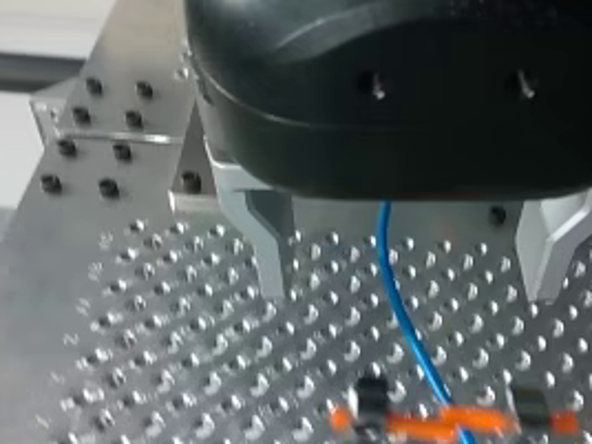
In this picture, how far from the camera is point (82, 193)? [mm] ~371 mm
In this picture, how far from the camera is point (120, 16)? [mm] ~497 mm
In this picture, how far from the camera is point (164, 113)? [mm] ~421 mm
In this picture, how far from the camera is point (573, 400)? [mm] ~289 mm
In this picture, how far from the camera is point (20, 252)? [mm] ~340 mm
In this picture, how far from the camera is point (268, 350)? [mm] ~305 mm
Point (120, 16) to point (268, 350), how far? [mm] ~300 mm
